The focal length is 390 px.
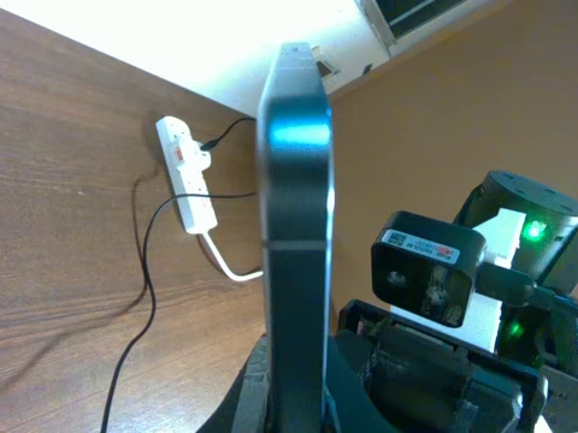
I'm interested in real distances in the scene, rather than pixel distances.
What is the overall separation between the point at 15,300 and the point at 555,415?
46.5 cm

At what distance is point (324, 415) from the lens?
0.068 metres

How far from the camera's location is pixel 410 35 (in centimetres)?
92.1

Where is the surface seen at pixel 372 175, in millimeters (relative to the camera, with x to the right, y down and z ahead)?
(208, -103, 965)

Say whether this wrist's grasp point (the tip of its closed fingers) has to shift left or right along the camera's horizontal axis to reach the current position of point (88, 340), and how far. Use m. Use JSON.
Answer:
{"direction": "left", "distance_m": 0.225}

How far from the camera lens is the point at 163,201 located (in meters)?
0.627

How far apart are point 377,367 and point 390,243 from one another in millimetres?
63

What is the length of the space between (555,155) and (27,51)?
3.014ft

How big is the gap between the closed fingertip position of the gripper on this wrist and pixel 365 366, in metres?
0.089

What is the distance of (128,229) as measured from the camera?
54.7 cm

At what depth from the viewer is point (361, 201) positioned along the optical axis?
97.9 centimetres

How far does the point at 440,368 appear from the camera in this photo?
0.554ft

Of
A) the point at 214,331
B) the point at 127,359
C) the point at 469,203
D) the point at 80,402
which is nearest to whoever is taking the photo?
the point at 469,203

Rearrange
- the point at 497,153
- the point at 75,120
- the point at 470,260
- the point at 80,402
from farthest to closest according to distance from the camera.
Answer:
the point at 497,153, the point at 75,120, the point at 80,402, the point at 470,260

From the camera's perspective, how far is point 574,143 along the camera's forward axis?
2.468 ft

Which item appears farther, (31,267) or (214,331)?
(214,331)

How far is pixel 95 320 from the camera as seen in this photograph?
1.499ft

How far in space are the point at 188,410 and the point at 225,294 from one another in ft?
0.658

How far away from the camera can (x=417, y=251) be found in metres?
0.156

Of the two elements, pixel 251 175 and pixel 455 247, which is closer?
pixel 455 247

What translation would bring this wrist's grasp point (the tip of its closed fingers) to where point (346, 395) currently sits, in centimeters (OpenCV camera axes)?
(0.7, -0.5, -3.1)

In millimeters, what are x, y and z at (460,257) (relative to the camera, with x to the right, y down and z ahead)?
(67, 16, 151)

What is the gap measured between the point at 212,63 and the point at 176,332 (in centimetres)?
50.0

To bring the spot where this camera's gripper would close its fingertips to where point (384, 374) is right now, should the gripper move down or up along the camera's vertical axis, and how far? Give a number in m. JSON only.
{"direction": "down", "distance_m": 0.040}

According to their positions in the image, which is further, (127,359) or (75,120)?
(75,120)

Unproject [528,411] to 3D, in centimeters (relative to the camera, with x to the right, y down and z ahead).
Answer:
(10.3, 8.4, 16.3)

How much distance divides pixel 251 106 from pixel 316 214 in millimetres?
960
